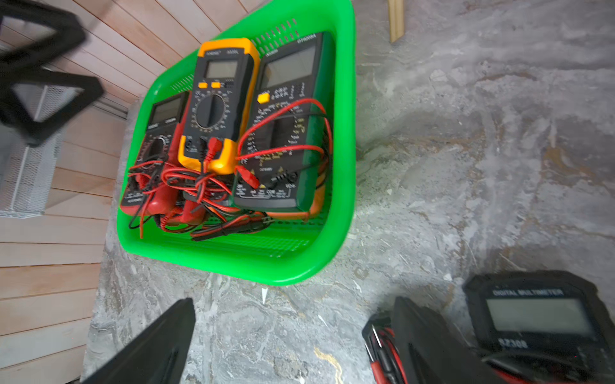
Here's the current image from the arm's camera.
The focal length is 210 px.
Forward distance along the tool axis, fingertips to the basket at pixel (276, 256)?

8 centimeters

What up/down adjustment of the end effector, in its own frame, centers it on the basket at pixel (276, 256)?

down by 4 centimeters

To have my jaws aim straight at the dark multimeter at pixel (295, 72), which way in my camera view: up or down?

up

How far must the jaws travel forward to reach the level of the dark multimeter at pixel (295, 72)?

17 centimeters

